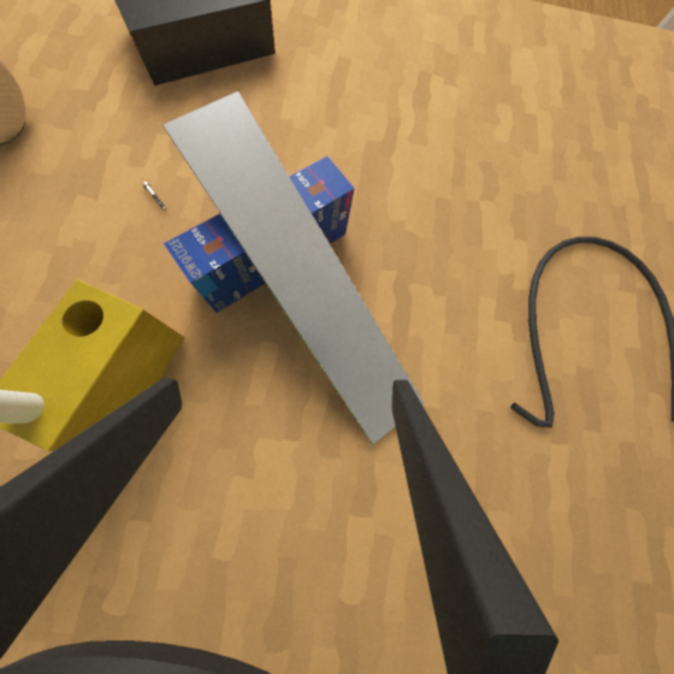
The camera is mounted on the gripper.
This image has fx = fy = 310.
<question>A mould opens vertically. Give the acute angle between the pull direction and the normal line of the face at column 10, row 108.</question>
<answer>Approximately 90°.</answer>
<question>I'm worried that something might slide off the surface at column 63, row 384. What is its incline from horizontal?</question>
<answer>Approximately 0°.</answer>
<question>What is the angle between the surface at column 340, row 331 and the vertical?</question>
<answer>Approximately 69°.</answer>
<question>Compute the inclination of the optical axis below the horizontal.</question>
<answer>Approximately 74°.</answer>
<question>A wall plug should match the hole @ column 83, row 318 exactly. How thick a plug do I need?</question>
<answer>Approximately 2.3 centimetres.</answer>
